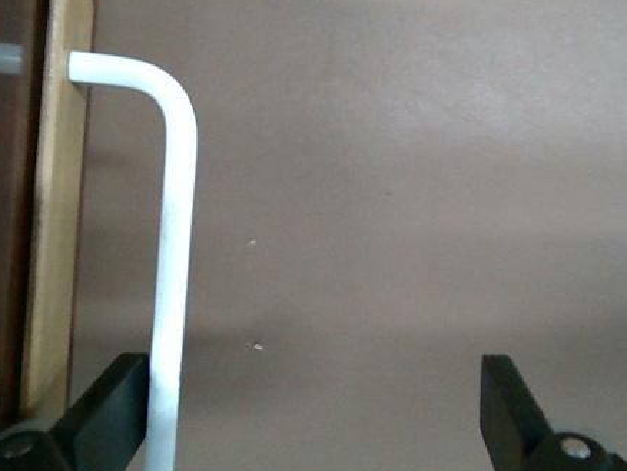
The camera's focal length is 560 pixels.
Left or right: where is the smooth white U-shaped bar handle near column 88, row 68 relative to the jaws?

left

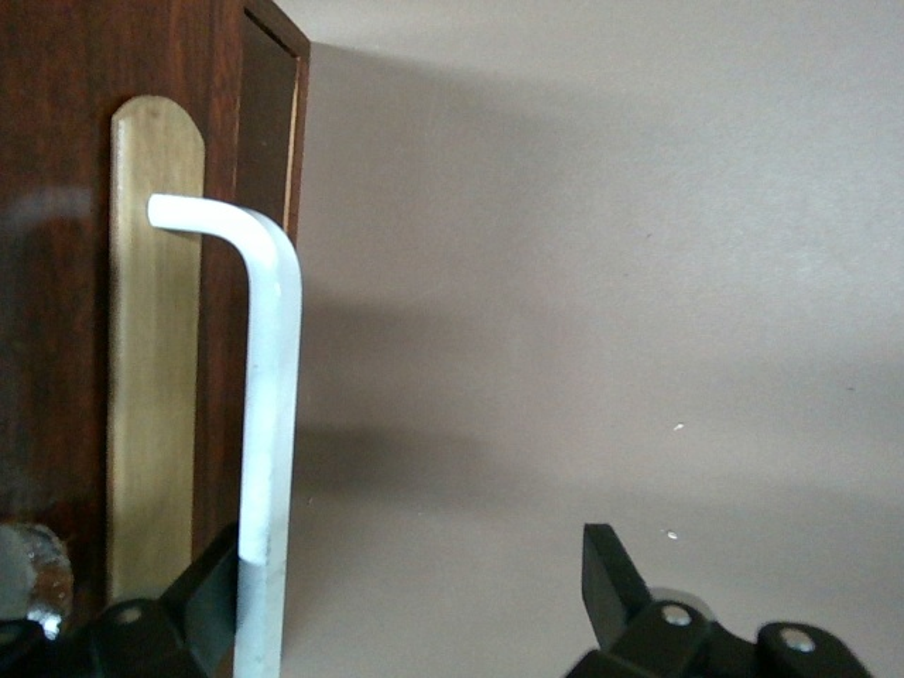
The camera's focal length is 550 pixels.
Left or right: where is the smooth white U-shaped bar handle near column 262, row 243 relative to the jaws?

left

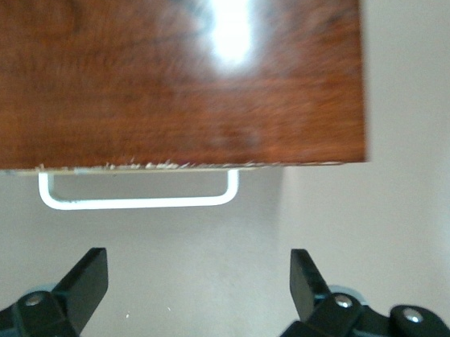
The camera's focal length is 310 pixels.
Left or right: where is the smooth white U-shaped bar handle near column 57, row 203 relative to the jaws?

left

